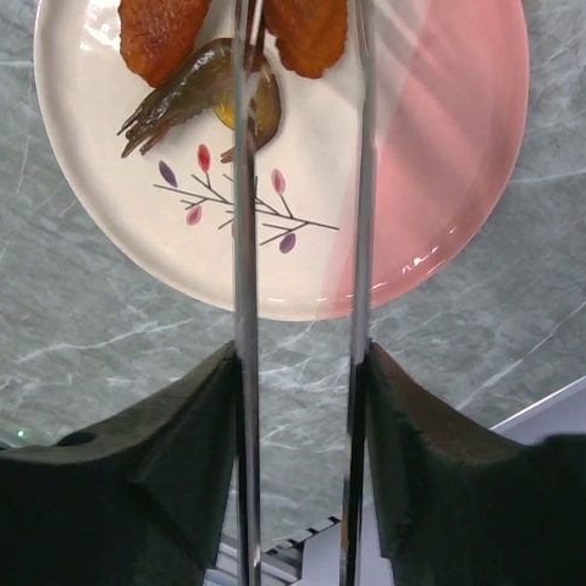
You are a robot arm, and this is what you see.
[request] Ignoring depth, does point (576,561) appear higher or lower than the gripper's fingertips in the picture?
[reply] Lower.
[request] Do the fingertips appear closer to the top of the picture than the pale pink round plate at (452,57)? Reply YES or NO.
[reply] NO.
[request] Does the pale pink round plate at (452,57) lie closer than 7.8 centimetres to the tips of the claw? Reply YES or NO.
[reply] NO.
